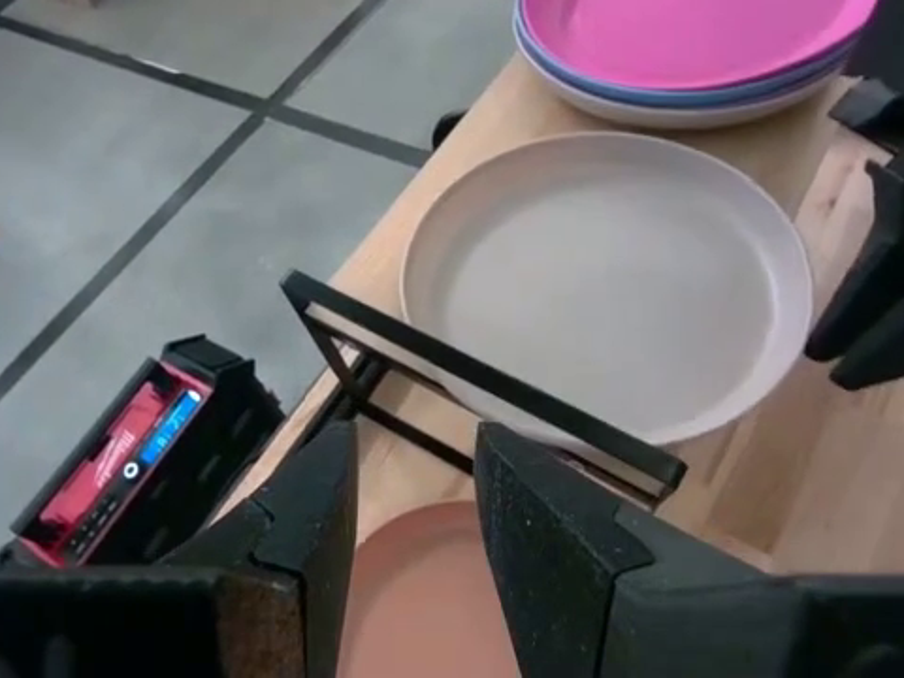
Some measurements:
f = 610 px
In the plane perpendicular to the gripper's axis, the tool must move to align with the pink plate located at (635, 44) by 15 centimeters right and 10 centimeters up.
The distance between the lens and the pink plate is 36 centimeters.
